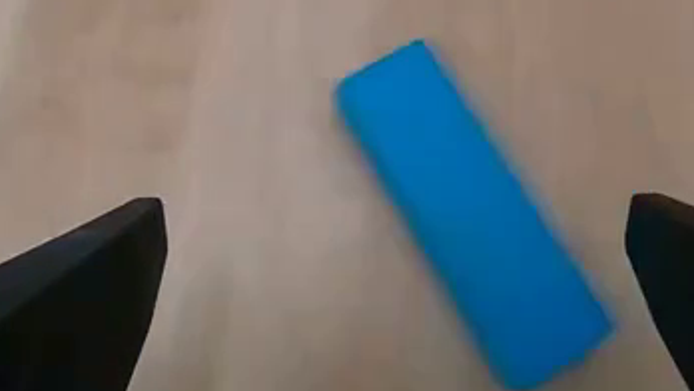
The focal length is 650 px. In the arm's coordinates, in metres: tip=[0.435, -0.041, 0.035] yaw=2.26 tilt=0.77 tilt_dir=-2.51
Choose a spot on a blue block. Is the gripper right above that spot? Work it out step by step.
Blue block: at (535, 316)
Where the gripper would land: (372, 278)
Gap right in the image ~ 0.033 m
Gap up in the image ~ -0.010 m
Image right, in the arm's axes = (cos(yaw), sin(yaw)) = (cos(2.26), sin(2.26)) = (-0.636, 0.772)
Image up, in the arm's axes = (-sin(yaw), cos(yaw)) = (-0.772, -0.636)
Move = gap right * image right + gap up * image up = 0.033 * (-0.636, 0.772) + (-0.010) * (-0.772, -0.636) = (-0.013, 0.032) m
Goal = tip + move = (0.435, -0.041) + (-0.013, 0.032) = (0.422, -0.009) m
Distance to move = sqrt((-0.013)**2 + 0.032**2) = 0.035 m
Lined up (within 0.02 m)? 0.035 >= 0.02, so no
